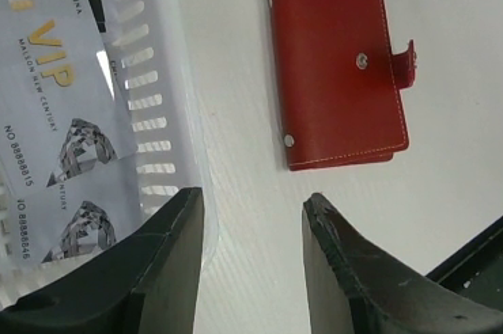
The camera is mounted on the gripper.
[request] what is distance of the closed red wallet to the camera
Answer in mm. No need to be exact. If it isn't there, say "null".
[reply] That's 282mm.
